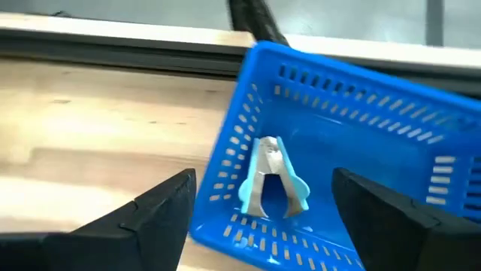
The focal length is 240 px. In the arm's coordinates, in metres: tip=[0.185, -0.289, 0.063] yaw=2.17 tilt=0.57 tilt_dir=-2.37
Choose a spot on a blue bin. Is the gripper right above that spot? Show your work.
Blue bin: at (366, 123)
Where the gripper would land: (270, 179)
Error right in the picture ≈ 0.068 m
Error up in the picture ≈ 0.039 m
Picture right, in the arm's axes = (cos(yaw), sin(yaw)) = (cos(2.17), sin(2.17)) = (-0.564, 0.826)
Picture up, in the arm's axes = (-sin(yaw), cos(yaw)) = (-0.826, -0.564)
Move = error right × picture right + error up × picture up = 0.068 × (-0.564, 0.826) + 0.039 × (-0.826, -0.564) = (-0.071, 0.034) m
Target = tip + move = (0.185, -0.289) + (-0.071, 0.034) = (0.114, -0.255) m
Length of the move = √((-0.071)² + 0.034²) = 0.079 m
Lined up (within 0.02 m)? 0.079 ≥ 0.02, so no
